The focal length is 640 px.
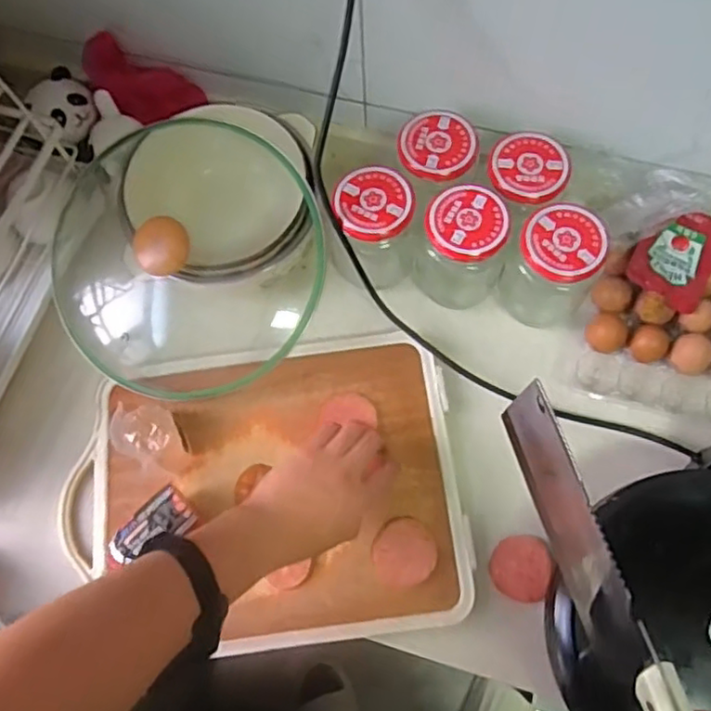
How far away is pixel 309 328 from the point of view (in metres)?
0.778

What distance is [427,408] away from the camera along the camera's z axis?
69.5 cm

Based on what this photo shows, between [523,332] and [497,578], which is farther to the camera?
[523,332]

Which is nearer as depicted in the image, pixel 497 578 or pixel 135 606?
pixel 135 606

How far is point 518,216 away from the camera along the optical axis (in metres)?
0.691

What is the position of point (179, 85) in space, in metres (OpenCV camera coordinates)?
(-0.211, -0.324, 0.770)

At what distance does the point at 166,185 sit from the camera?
2.418 ft

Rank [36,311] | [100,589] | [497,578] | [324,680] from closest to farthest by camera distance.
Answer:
[100,589], [497,578], [36,311], [324,680]

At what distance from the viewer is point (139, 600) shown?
403 mm

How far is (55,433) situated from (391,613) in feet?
1.416

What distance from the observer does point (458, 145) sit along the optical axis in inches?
26.36

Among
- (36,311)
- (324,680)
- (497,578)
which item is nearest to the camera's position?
(497,578)

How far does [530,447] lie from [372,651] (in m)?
1.069

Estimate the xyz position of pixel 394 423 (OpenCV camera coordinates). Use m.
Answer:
(0.042, 0.073, 0.690)

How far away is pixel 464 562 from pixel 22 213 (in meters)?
0.594

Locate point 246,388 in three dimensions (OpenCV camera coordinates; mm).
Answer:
(-119, 36, 705)

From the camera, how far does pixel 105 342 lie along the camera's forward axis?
79.6 cm

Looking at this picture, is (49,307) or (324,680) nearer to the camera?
(49,307)

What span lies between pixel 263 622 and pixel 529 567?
270mm

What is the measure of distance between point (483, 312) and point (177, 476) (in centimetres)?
39.0

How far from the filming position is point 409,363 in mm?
714

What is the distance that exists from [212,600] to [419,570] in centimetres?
24.6

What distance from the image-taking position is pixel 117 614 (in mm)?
388
